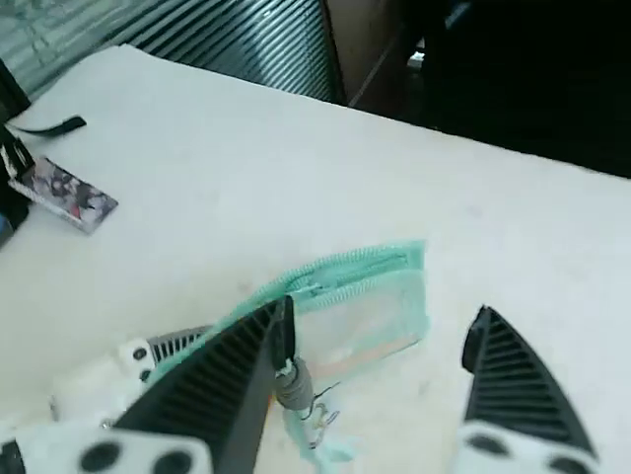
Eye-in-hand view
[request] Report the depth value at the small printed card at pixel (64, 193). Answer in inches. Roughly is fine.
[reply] Its depth is about 20in.
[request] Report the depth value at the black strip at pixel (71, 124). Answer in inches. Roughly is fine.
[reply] Its depth is about 24in.
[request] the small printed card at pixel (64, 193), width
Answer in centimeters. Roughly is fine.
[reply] That'd be about 5cm.
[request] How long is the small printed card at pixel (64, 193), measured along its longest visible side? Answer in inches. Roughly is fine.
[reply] Looks like 4in.
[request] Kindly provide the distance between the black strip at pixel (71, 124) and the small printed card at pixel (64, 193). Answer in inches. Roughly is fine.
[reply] Approximately 7in.
